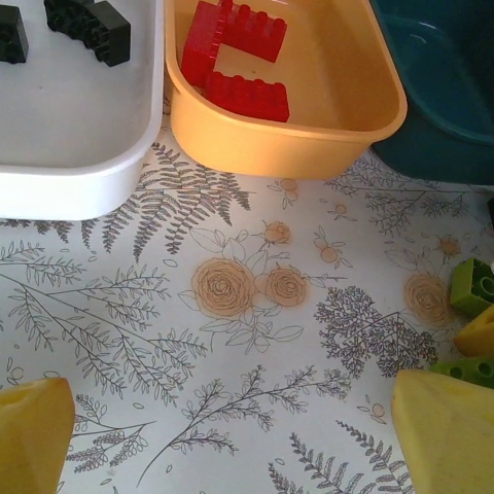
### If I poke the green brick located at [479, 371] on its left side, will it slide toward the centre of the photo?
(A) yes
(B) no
B

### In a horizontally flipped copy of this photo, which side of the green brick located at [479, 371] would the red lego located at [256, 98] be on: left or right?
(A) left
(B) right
B

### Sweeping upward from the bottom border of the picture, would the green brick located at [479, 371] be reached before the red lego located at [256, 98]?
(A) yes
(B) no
A

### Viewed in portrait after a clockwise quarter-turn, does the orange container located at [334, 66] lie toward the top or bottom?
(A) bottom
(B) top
A

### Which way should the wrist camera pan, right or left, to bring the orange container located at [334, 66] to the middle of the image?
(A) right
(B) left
A

